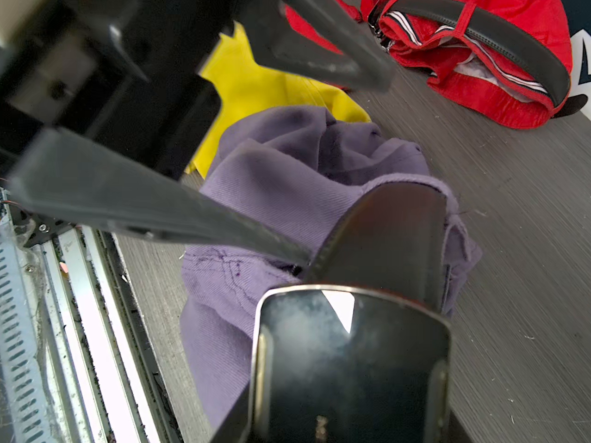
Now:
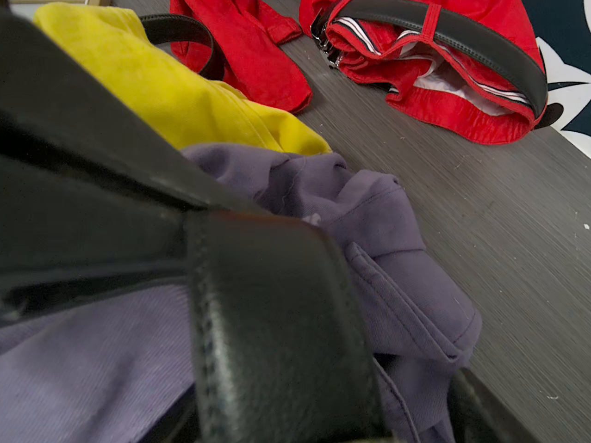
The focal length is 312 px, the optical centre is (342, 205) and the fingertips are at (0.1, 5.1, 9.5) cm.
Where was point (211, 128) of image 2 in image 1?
[283, 97]
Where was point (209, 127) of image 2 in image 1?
[282, 96]
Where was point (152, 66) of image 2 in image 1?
[248, 52]
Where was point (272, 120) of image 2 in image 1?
[328, 94]
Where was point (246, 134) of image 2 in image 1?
[308, 103]
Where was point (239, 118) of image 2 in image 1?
[304, 91]
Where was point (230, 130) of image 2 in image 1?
[296, 100]
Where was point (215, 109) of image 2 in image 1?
[288, 84]
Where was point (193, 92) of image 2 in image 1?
[274, 72]
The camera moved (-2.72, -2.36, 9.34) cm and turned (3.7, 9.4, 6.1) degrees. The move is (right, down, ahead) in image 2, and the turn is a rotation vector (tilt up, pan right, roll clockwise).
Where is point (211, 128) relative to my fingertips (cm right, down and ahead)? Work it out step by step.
In image 1: (283, 97)
Lens distortion: small, but non-square pixels can throw off triangulation
Depth by eye: about 25.9 cm
Right of the camera: about -10.9 cm
Down from the camera: about -6.0 cm
Offset = (right, down, depth) - fingertips = (-10.9, -6.0, 25.9) - (0.1, 5.1, 9.5) = (-11.0, -11.1, 16.4) cm
Between the fingers? no
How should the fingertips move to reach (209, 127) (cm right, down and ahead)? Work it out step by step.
In image 1: (282, 96)
Lens distortion: small, but non-square pixels can throw off triangulation
Depth by eye: about 25.9 cm
Right of the camera: about -11.1 cm
Down from the camera: about -6.0 cm
Offset = (right, down, depth) - fingertips = (-11.1, -6.0, 25.9) - (0.1, 5.1, 9.5) = (-11.2, -11.1, 16.4) cm
Between the fingers? no
